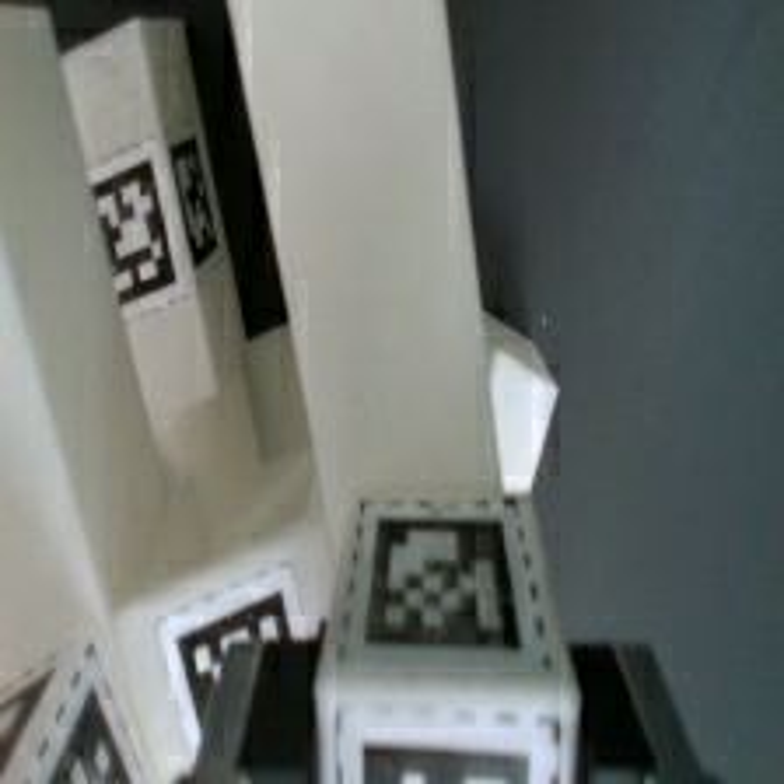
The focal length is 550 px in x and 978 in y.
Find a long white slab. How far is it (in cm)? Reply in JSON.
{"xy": [351, 103], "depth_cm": 8.3}
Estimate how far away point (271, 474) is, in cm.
18.6
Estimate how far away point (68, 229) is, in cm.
10.1
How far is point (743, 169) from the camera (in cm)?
19.1
